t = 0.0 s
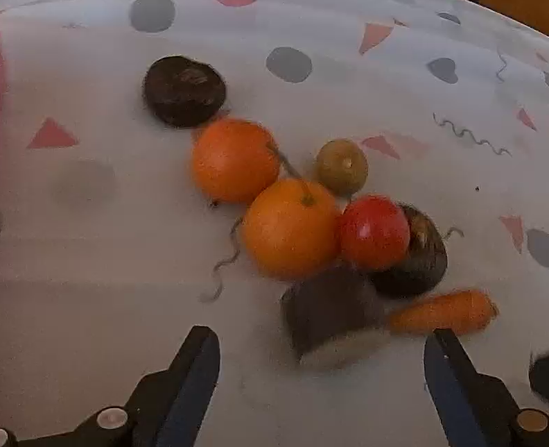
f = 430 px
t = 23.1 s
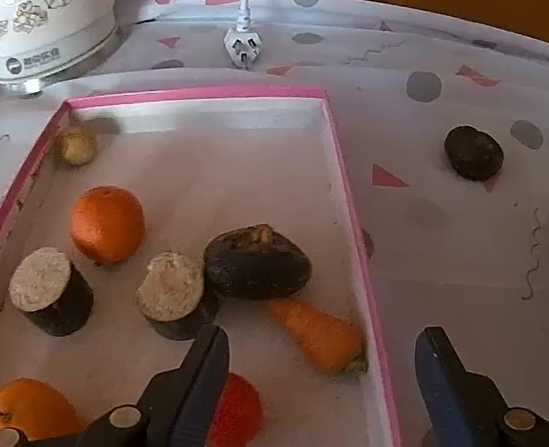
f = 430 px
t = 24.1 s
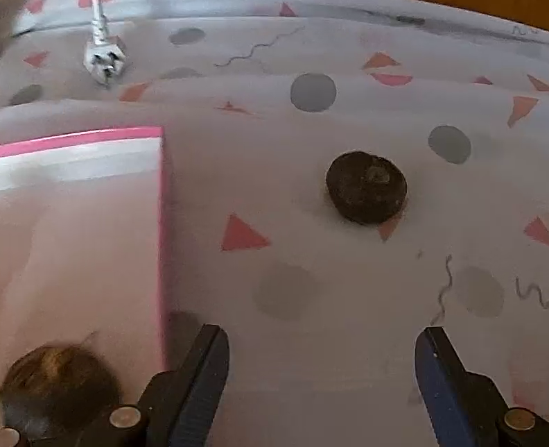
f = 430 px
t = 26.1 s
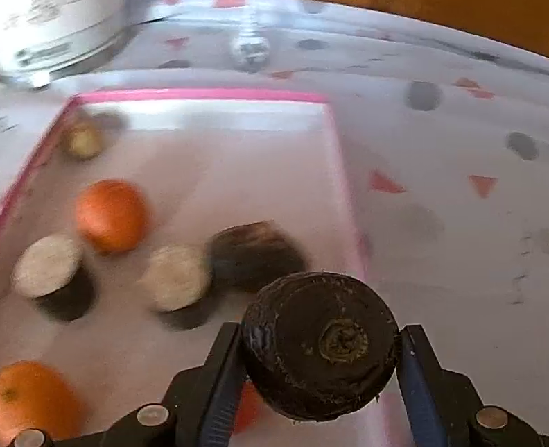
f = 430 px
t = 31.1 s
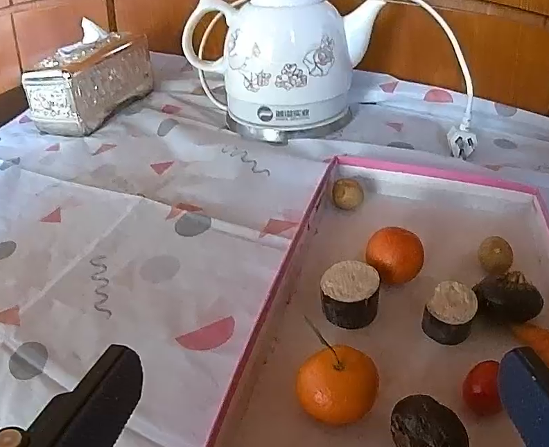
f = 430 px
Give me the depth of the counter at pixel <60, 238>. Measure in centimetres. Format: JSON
{"answer_cm": 33.8}
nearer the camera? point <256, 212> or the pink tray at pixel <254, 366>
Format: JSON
{"answer": "pink tray at pixel <254, 366>"}
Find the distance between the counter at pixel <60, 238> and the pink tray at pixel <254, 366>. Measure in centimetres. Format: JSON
{"answer_cm": 22.2}
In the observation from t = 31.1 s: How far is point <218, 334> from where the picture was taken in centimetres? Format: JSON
{"answer_cm": 25.2}
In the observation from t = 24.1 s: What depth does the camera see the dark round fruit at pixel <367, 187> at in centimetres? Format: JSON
{"answer_cm": 21.8}
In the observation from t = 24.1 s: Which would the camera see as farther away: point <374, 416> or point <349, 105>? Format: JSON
{"answer": "point <349, 105>"}
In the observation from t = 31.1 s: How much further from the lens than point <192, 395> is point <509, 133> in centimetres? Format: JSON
{"answer_cm": 25.3}
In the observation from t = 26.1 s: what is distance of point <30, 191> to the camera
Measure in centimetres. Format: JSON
{"answer_cm": 22.4}
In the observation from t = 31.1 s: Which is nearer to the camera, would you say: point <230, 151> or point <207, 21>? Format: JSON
{"answer": "point <230, 151>"}
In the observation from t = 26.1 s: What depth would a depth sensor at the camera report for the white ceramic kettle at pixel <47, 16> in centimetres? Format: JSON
{"answer_cm": 30.5}
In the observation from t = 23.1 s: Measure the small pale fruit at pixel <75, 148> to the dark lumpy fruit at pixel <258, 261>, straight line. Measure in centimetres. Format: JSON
{"answer_cm": 15.3}
